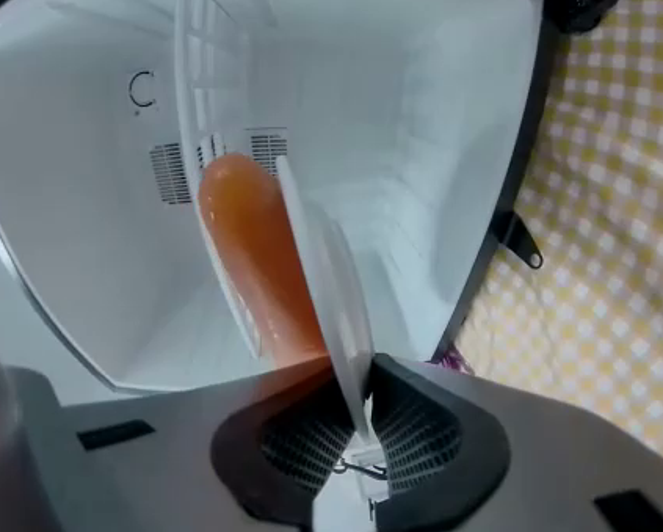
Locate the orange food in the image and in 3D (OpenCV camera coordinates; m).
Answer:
[249,258], at (-0.033, -0.003, 0.094)

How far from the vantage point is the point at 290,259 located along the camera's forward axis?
0.318ft

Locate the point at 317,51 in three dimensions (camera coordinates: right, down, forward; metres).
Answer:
(-0.025, -0.237, 0.206)

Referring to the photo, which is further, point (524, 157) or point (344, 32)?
point (344, 32)

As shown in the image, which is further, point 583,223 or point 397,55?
point 397,55

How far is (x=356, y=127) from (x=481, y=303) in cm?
25.6

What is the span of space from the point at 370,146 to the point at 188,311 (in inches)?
13.22

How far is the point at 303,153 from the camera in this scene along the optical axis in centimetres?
28.5

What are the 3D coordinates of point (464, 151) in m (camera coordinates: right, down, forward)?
(0.105, -0.092, 0.158)

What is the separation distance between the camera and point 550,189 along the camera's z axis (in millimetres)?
122

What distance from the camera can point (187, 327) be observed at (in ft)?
0.980

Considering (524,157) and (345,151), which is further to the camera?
(345,151)

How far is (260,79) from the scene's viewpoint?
0.733 feet

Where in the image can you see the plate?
[328, 287]

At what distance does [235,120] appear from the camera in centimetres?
24.9

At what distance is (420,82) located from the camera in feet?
0.628

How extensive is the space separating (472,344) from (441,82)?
0.920ft

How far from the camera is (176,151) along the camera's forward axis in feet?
0.864

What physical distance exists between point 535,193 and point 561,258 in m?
0.054
